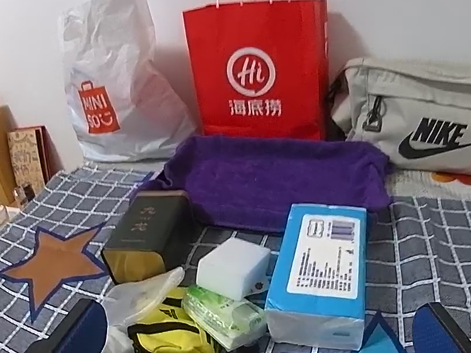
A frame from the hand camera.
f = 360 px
### Dragging both straight at the camera, does the brown star reach it before the blue tissue pack?
no

### Would pushing the brown star to the right, as seen from the camera, move it toward the blue tissue pack?
yes

### If this photo were mirrored horizontally, which would appear on the right, the brown star or the blue tissue pack?
the brown star

### Would the blue tissue pack need a longer hook than the brown star to pull it in to the camera?
no

### To fill a windowsill from end to end, which would you need a greater number of, the white MINISO plastic bag at (127, 113) or the blue tissue pack?
the blue tissue pack

### To tow the white MINISO plastic bag at (127, 113) further from the centre of the photo, which side of it should the rope be tied to, right or left?
left

